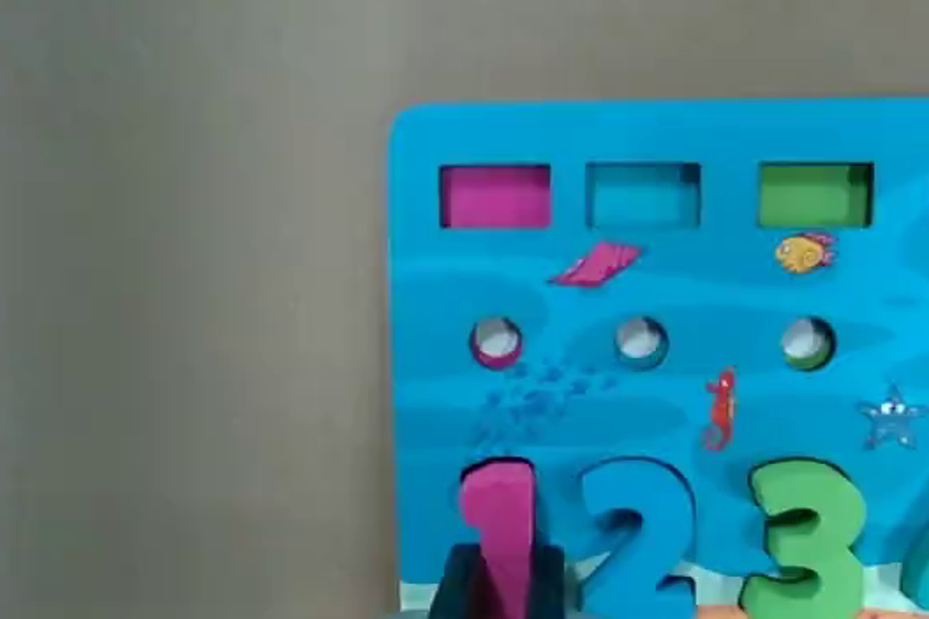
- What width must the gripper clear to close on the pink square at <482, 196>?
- approx. 14 mm
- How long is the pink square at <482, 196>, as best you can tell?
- approx. 25 mm
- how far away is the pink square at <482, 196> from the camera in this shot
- approx. 155 mm
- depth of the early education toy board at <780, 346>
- approx. 155 mm
